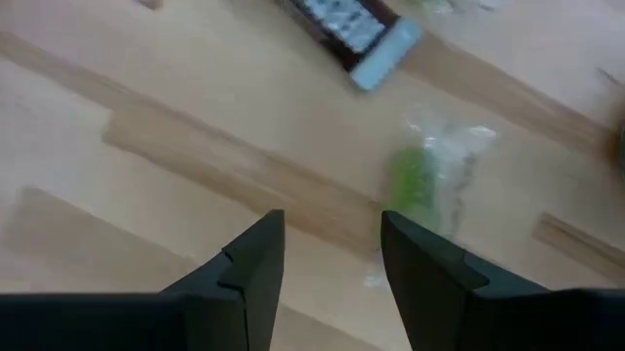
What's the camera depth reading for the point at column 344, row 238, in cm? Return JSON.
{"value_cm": 13.8}
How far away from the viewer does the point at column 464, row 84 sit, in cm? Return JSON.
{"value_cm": 13.3}
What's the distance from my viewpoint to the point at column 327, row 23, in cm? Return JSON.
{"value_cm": 12.2}
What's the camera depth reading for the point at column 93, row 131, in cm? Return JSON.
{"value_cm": 13.2}
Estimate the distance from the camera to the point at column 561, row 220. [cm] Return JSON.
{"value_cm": 13.9}
